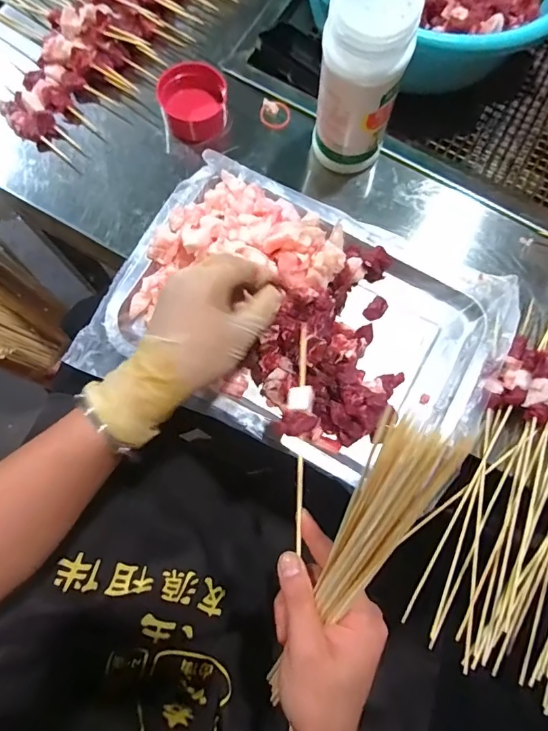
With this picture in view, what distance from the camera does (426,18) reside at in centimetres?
41.4

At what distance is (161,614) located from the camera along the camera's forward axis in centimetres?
40.9

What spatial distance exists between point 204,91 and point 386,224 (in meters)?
0.22

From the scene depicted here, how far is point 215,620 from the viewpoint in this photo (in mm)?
448

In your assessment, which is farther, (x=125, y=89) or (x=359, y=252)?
(x=125, y=89)

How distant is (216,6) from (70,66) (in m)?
0.18

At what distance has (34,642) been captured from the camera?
35.4 cm

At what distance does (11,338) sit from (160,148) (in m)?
0.43

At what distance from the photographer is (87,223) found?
424 millimetres

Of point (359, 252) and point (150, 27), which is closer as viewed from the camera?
point (359, 252)

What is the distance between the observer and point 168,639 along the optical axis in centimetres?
40.4

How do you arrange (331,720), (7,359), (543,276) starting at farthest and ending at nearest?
(7,359) → (543,276) → (331,720)

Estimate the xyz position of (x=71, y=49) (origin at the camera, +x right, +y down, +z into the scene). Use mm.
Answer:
(-195, -305, 436)

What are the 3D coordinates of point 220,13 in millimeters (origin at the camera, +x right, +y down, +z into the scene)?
(-58, -382, 489)

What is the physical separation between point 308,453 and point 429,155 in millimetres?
329

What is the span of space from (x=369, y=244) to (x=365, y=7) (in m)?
0.17

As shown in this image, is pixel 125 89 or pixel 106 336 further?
pixel 125 89

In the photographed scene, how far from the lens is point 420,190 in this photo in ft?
1.47

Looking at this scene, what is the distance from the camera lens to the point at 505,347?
38.3cm

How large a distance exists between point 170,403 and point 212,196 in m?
0.22

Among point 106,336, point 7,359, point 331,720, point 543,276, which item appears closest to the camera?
point 331,720

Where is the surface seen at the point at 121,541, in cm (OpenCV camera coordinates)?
(-14.2, 16.4, 42.1)

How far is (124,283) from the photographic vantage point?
15.49 inches
